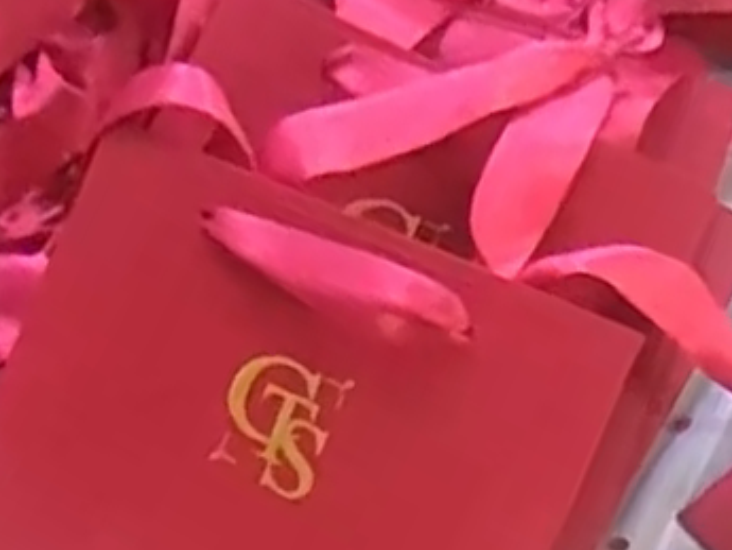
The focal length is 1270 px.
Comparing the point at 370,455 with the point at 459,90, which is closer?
the point at 370,455

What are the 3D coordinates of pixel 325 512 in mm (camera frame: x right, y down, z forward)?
(-9, 55, 291)

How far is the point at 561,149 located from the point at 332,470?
96 millimetres

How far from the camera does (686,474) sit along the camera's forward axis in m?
0.336

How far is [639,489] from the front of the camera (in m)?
0.330

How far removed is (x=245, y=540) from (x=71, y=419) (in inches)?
2.04

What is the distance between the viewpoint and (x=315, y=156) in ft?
1.008

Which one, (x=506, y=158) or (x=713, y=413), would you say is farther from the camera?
(x=713, y=413)

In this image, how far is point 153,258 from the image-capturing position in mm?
309

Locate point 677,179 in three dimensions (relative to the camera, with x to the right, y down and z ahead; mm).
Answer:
(82, -25, 333)

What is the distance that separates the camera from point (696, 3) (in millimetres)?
410

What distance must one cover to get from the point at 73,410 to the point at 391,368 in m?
0.079

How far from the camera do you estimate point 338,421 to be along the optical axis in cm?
29.1

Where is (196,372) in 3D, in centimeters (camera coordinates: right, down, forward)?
(-3.9, 2.3, 29.9)

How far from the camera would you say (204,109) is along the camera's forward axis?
12.42 inches

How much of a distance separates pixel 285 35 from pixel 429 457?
122 millimetres

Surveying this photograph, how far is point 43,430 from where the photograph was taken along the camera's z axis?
0.310m

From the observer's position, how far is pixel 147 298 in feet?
1.007

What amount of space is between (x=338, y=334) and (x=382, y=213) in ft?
0.144

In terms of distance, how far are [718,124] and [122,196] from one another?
160 millimetres

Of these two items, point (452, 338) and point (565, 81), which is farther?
point (565, 81)
